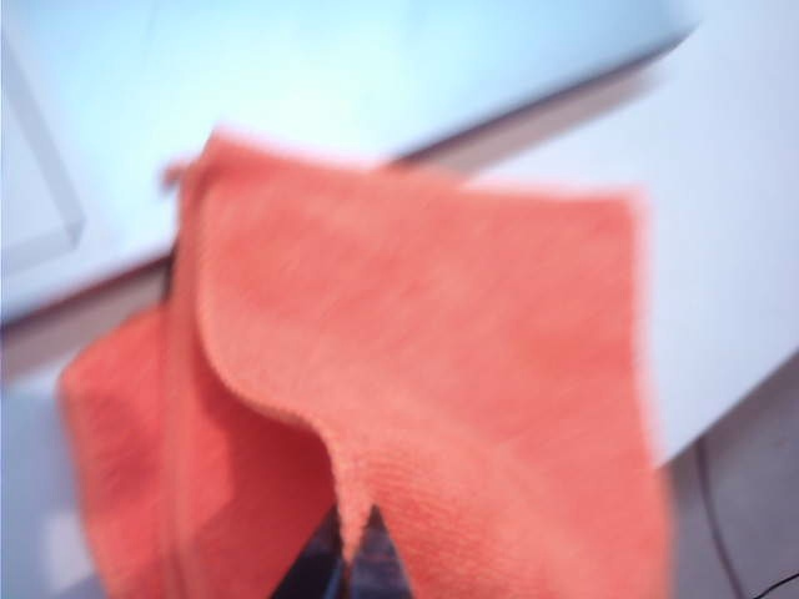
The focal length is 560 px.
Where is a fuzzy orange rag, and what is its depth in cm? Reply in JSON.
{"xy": [397, 340], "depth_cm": 15.8}
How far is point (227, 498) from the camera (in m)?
0.138
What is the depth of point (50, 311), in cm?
15.2
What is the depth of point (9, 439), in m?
0.146
